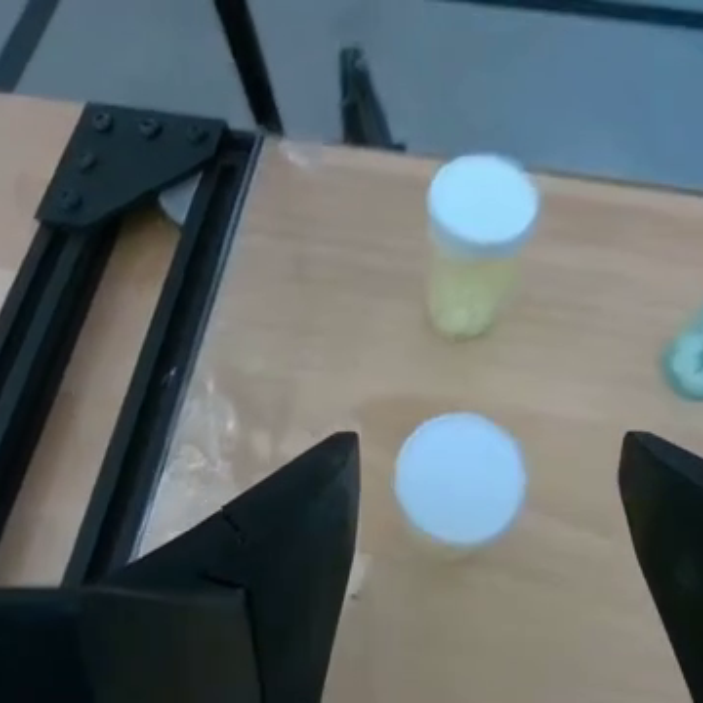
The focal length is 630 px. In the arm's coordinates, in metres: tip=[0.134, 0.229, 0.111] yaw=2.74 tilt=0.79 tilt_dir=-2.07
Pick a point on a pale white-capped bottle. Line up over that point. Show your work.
Pale white-capped bottle: at (459, 475)
Spot straight below the gripper: (470, 492)
Offset right in the image ≈ -0.002 m
Offset up in the image ≈ 0.003 m
Image right, in the arm's axes = (cos(yaw), sin(yaw)) = (cos(2.74), sin(2.74)) = (-0.920, 0.391)
Image up, in the arm's axes = (-sin(yaw), cos(yaw)) = (-0.391, -0.920)
Move = offset right · image right + offset up · image up = -0.002 · (-0.920, 0.391) + 0.003 · (-0.391, -0.920) = (0.001, -0.004) m
Goal = tip + move = (0.134, 0.229) + (0.001, -0.004) = (0.135, 0.225) m
Length of the move = √(0.001² + (-0.004)²) = 0.004 m
Lined up before the move (within 0.02 m)? 0.004 < 0.02, so yes
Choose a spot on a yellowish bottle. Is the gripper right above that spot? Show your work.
Yellowish bottle: at (479, 247)
Spot straight below the gripper: (470, 492)
Offset right in the image ≈ 0.004 m
Offset up in the image ≈ 0.060 m
Image right, in the arm's axes = (cos(yaw), sin(yaw)) = (cos(2.74), sin(2.74)) = (-0.920, 0.391)
Image up, in the arm's axes = (-sin(yaw), cos(yaw)) = (-0.391, -0.920)
Move = offset right · image right + offset up · image up = 0.004 · (-0.920, 0.391) + 0.060 · (-0.391, -0.920) = (-0.027, -0.054) m
Goal = tip + move = (0.134, 0.229) + (-0.027, -0.054) = (0.107, 0.175) m
Length of the move = √((-0.027)² + (-0.054)²) = 0.060 m
Lined up (within 0.02 m)? 0.060 ≥ 0.02, so no
